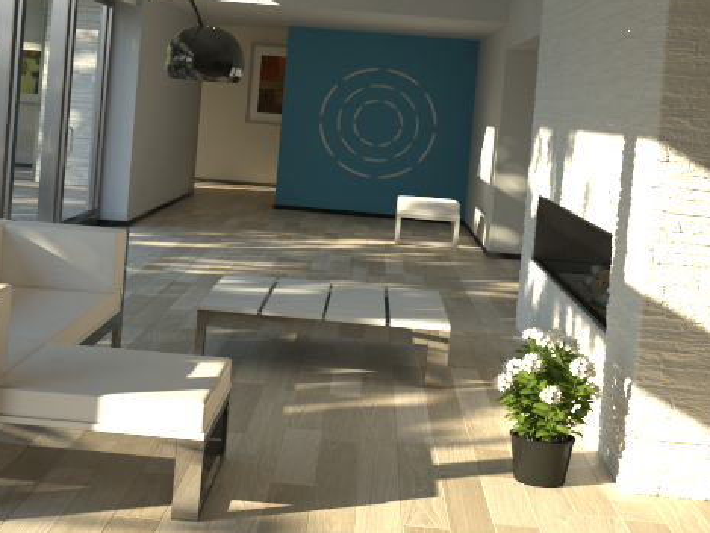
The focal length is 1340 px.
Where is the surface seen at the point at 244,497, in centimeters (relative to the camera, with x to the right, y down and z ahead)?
(-37, 76, 454)

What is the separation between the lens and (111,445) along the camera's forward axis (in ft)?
13.8

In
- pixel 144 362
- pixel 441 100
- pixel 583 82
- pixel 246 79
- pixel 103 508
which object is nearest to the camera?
pixel 103 508

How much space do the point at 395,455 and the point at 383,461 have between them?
114mm

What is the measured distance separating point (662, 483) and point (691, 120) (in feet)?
4.34

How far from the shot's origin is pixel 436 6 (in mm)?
12375

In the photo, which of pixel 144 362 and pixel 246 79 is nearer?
pixel 144 362

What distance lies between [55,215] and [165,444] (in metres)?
6.72

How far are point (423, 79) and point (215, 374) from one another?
11.6m

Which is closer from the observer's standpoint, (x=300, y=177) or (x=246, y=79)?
(x=300, y=177)

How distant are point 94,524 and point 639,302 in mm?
2084

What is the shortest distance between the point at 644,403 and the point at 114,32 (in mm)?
8624

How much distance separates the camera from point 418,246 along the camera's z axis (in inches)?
518

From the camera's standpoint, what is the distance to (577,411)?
4.90 m

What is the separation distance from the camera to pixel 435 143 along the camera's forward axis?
1595 cm

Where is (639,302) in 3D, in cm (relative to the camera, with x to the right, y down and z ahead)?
(103, 12, 491)

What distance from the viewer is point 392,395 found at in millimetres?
6290

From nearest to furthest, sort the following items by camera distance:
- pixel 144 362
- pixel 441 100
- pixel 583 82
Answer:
pixel 144 362 < pixel 583 82 < pixel 441 100

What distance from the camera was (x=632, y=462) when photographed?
4.97m

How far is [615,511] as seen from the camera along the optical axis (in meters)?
4.76

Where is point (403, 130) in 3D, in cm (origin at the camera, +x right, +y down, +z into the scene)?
(58, -162, 1594)

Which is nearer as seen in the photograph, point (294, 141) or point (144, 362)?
point (144, 362)

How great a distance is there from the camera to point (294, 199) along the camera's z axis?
16.1 m
